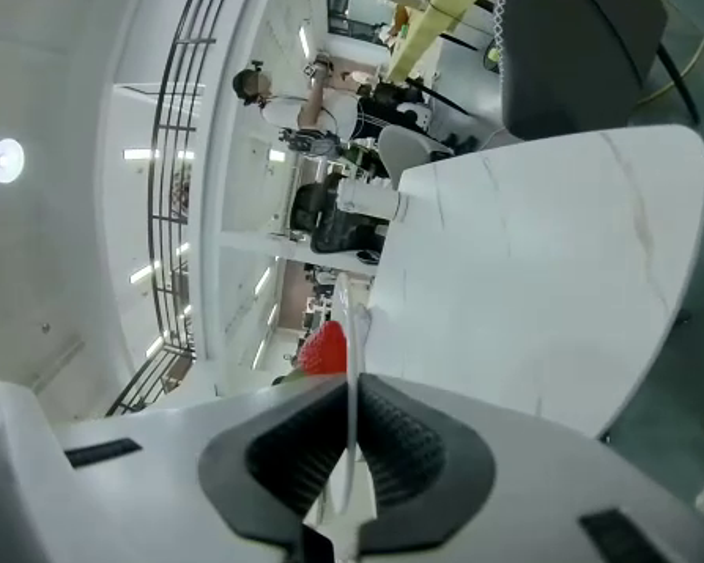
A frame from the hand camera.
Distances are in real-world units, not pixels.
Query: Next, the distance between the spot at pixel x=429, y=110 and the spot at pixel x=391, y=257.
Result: 2.73 metres
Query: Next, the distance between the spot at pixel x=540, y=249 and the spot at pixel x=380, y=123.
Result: 1.56 metres
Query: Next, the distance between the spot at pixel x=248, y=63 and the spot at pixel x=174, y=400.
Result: 3.81 metres
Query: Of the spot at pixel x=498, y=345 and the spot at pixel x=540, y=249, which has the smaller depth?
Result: the spot at pixel x=540, y=249
